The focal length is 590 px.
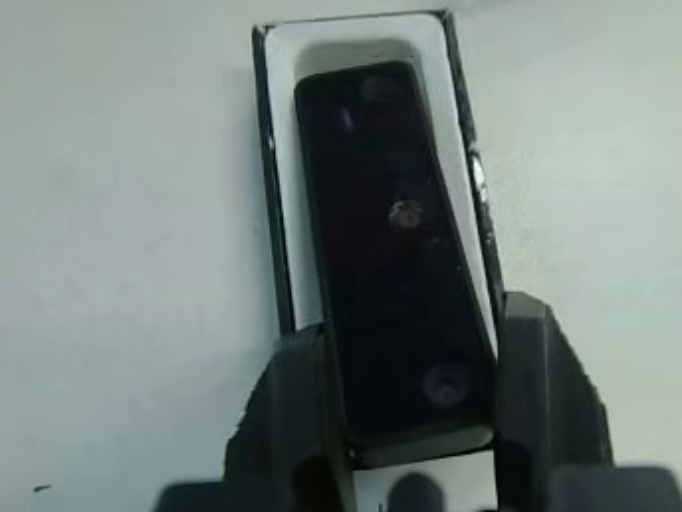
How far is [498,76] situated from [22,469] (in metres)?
0.158

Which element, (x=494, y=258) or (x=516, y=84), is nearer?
(x=494, y=258)

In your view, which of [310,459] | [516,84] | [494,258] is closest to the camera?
[310,459]

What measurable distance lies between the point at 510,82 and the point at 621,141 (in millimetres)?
36

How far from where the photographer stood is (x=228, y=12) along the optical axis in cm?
18.7

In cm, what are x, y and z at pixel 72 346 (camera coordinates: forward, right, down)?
(15.2, -6.4, 2.2)

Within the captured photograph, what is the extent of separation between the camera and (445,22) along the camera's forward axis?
0.153m

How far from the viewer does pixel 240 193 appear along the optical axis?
0.165m

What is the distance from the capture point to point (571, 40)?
176 mm

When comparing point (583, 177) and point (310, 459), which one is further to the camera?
point (583, 177)

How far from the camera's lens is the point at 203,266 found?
0.158m

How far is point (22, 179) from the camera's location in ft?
0.558

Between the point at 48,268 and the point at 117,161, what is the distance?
3.3cm

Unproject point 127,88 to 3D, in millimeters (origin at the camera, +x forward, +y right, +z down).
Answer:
(179, -57, -44)

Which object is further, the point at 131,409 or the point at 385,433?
the point at 131,409

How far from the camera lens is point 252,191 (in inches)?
6.50

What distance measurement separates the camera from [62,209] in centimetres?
16.6

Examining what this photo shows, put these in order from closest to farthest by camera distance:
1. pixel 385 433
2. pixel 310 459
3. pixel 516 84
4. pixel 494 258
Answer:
1. pixel 310 459
2. pixel 385 433
3. pixel 494 258
4. pixel 516 84

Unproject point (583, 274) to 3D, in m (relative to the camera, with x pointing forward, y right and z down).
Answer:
(0.149, 0.064, 0.004)

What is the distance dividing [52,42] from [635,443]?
0.190m

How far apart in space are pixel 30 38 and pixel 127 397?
10.6 centimetres

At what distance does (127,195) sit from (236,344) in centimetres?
5.0

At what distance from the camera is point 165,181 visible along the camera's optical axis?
168 millimetres
